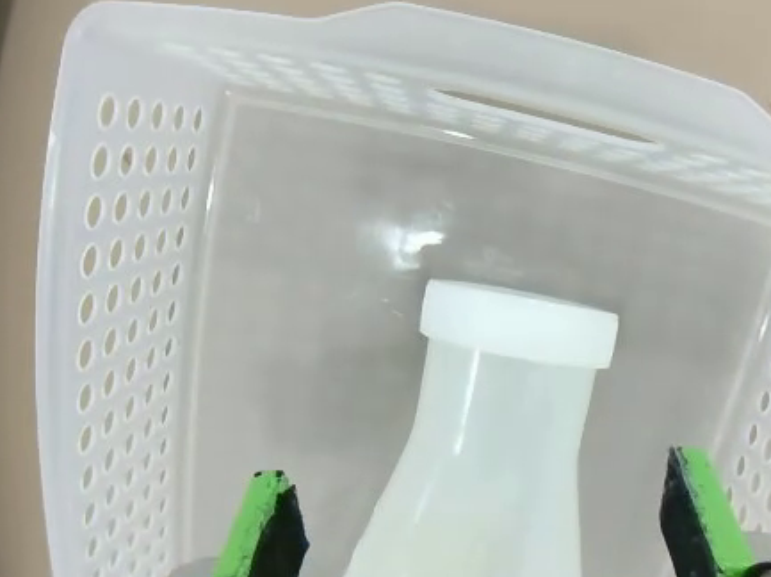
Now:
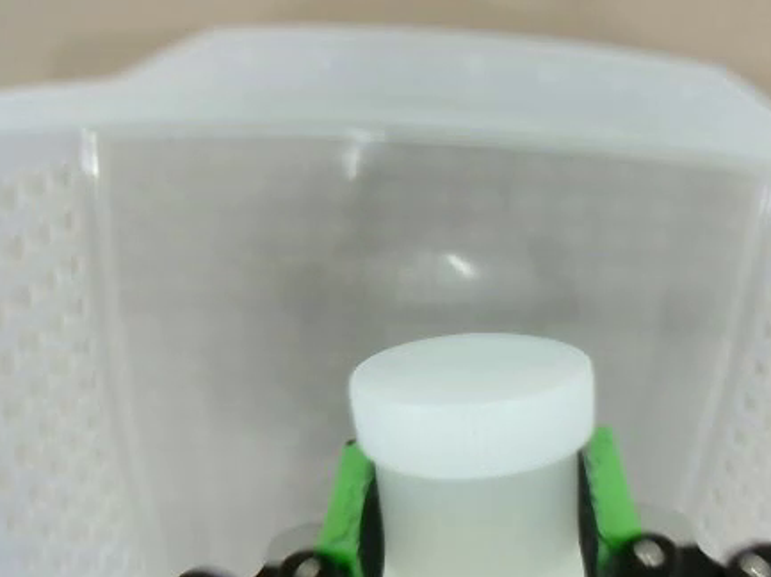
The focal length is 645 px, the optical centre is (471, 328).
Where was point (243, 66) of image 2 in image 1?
[406, 30]
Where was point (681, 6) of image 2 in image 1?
[728, 78]
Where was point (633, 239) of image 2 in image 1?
[667, 269]
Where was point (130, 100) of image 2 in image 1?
[315, 38]
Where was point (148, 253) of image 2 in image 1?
[253, 210]
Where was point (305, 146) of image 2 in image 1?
[407, 143]
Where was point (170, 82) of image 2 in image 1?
[349, 31]
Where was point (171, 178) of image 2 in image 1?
[289, 149]
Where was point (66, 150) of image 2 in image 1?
[207, 102]
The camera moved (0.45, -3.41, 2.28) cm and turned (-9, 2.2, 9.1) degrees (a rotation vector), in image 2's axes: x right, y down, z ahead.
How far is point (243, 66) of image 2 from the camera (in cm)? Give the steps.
Match in image 1: (406, 30)
Lens distortion: too large to triangulate
Estimated depth ≈ 7.7 cm
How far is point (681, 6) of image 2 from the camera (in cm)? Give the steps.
Match in image 1: (728, 78)
Lens distortion: too large to triangulate
Estimated depth ≈ 14.6 cm
